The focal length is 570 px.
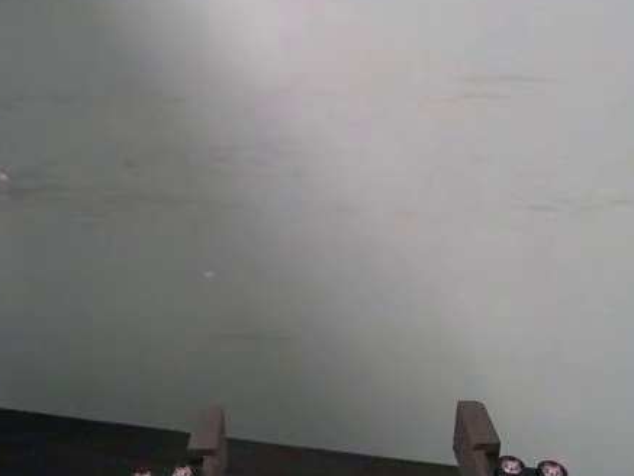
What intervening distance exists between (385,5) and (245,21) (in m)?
0.169

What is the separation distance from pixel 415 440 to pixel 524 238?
310mm

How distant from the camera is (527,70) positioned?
2.036 feet

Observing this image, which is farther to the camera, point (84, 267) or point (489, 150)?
point (84, 267)

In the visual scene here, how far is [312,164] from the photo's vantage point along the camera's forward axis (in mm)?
706

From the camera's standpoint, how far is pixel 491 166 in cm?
65.7

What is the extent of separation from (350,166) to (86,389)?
1.813 feet

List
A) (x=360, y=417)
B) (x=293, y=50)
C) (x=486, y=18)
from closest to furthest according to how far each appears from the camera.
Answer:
(x=486, y=18)
(x=293, y=50)
(x=360, y=417)

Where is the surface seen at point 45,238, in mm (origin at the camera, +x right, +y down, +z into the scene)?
(-401, 1, 831)

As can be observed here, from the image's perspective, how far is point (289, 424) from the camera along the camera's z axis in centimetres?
81.8

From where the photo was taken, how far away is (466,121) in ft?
2.133

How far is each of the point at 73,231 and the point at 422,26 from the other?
1.818 ft

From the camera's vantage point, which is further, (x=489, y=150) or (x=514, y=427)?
(x=514, y=427)

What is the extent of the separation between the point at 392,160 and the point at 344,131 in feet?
0.221

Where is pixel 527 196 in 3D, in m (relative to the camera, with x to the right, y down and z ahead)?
(0.240, -0.048, 0.656)

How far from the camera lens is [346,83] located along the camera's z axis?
671 mm

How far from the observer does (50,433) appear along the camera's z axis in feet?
1.620

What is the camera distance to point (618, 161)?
0.624 metres

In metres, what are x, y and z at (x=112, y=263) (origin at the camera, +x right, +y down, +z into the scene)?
(-0.294, 0.036, 0.813)

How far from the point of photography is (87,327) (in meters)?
0.856

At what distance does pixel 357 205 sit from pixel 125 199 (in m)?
0.324

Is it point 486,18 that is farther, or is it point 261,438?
point 261,438

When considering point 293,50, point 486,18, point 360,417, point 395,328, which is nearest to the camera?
point 486,18
